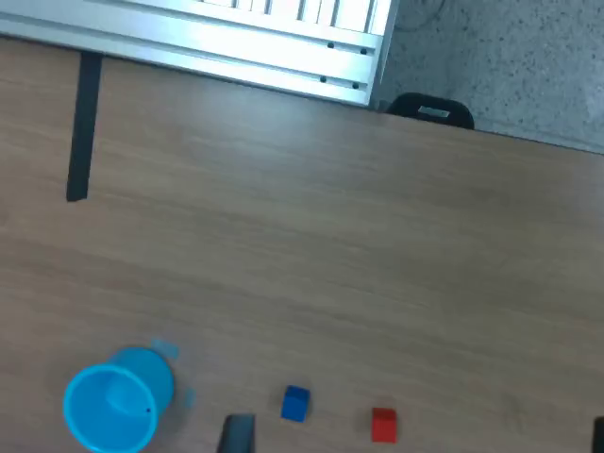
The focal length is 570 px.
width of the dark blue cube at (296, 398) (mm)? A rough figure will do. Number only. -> 27
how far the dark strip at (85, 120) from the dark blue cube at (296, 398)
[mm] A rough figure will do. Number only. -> 368
